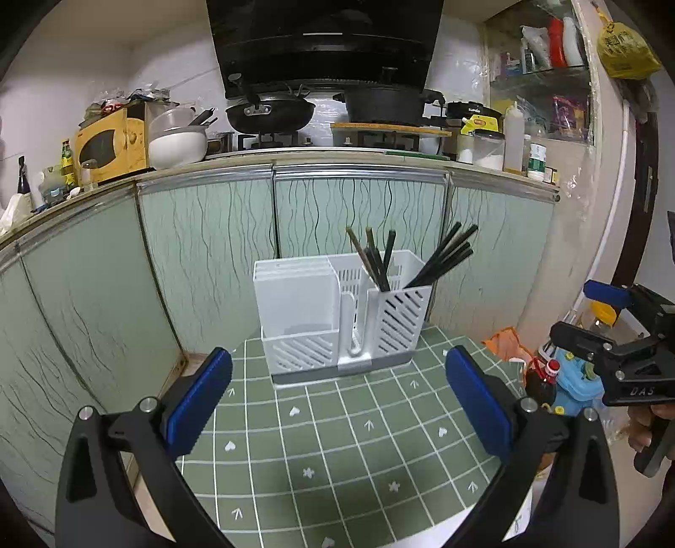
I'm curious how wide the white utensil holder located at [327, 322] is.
237 millimeters
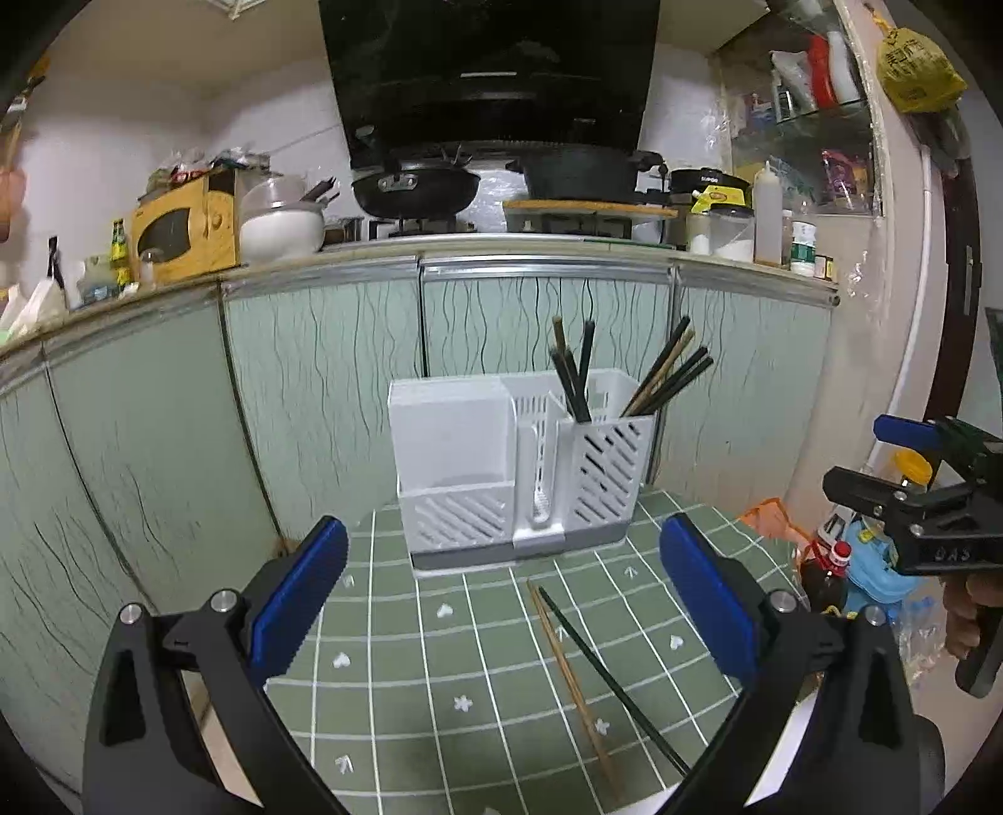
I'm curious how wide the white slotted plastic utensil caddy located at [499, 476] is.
240 millimeters
